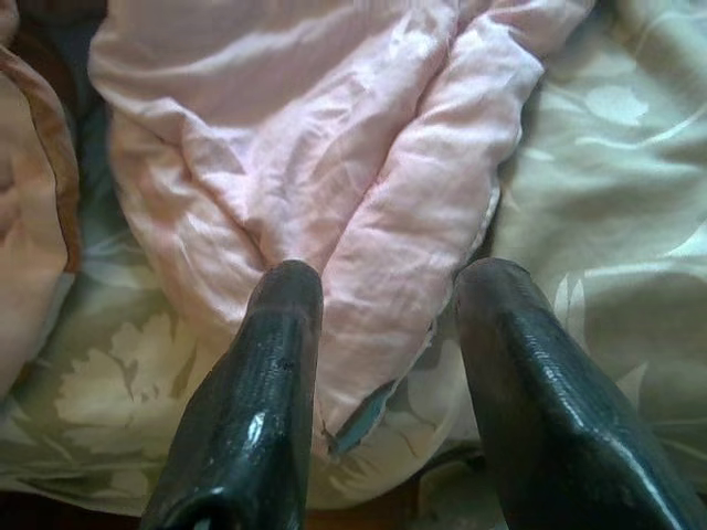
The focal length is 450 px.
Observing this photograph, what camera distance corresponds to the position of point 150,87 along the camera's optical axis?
0.614 feet

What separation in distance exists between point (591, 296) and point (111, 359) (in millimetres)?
208

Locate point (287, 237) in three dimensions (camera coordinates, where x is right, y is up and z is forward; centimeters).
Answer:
(-2.6, 1.0, 17.7)

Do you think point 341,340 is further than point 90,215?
No

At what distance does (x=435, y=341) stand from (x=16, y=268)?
0.175m

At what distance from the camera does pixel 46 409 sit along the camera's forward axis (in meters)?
0.201

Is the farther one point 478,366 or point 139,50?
point 139,50

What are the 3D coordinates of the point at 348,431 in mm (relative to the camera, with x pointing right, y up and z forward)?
(-2, -63, 168)

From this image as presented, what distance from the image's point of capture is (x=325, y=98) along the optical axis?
0.671ft

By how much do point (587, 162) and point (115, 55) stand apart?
0.681 feet

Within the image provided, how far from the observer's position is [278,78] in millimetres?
208

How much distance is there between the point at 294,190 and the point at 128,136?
7.3 centimetres

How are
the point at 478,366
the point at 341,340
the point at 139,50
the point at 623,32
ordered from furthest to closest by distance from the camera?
the point at 623,32
the point at 139,50
the point at 341,340
the point at 478,366

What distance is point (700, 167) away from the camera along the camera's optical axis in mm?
191

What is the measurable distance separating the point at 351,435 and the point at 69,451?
0.155m

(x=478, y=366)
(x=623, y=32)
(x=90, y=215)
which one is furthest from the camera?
(x=623, y=32)

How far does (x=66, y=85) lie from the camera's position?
18.7 cm

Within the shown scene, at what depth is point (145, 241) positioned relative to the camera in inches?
7.30

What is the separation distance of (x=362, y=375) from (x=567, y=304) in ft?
0.296

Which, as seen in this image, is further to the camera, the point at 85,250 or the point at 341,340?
the point at 85,250

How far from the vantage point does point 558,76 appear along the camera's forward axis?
0.728 ft

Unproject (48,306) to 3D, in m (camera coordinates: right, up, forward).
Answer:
(-0.128, -0.018, 0.186)

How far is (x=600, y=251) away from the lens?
186mm
